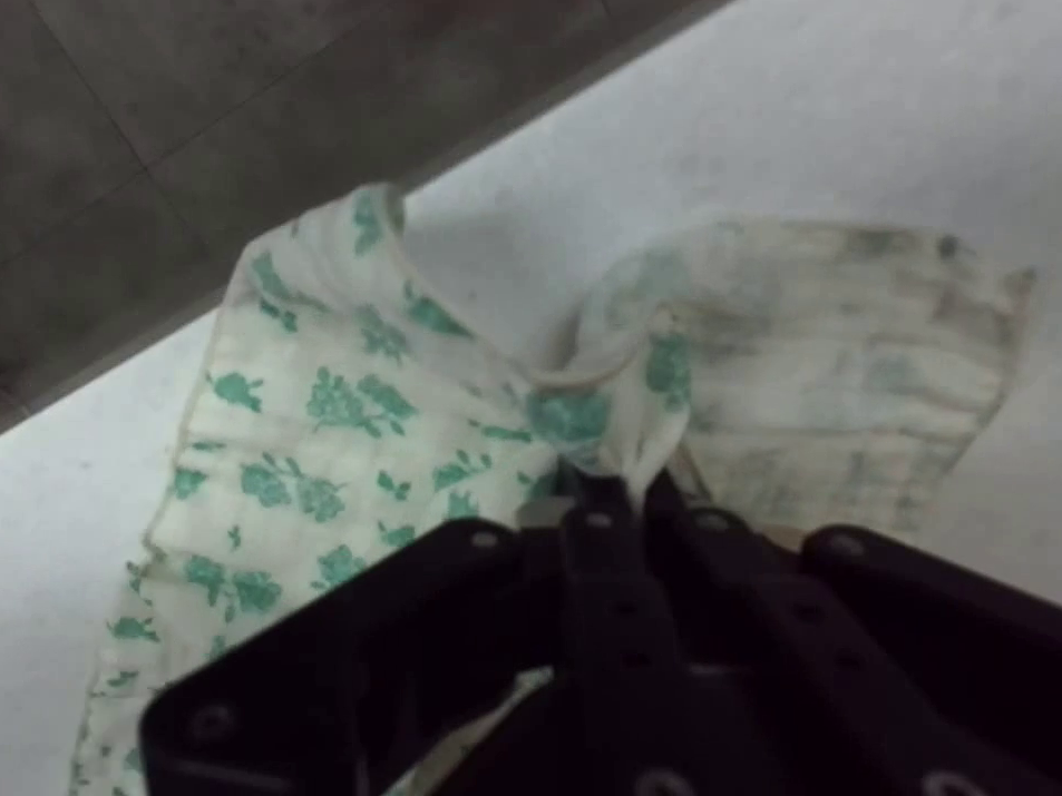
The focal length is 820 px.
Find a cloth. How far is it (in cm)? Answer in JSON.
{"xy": [788, 371], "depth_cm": 16.5}
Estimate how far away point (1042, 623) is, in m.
0.10
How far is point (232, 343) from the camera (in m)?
0.18
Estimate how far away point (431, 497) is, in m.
0.18
